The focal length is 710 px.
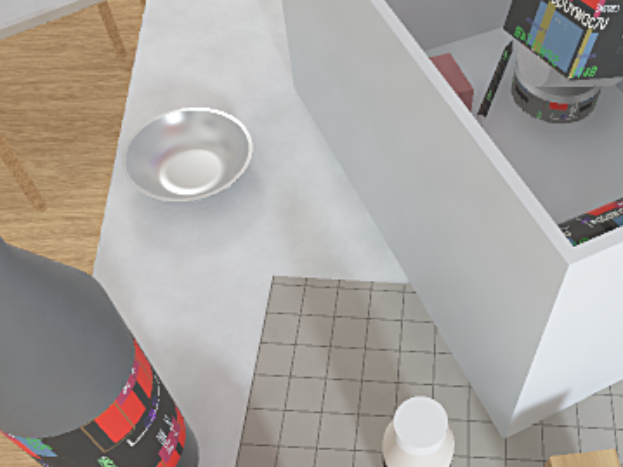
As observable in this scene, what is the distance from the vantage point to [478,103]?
0.677 metres

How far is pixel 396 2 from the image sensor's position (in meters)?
0.669

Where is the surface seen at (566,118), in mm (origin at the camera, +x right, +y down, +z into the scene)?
(241, -109, 641)

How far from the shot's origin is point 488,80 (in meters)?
0.695

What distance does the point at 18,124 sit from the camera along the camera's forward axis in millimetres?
1917

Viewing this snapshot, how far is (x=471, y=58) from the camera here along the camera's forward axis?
716 millimetres

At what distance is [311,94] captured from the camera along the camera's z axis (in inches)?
25.74

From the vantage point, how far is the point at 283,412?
0.509 m

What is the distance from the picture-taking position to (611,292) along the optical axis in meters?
0.351

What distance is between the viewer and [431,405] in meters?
0.387
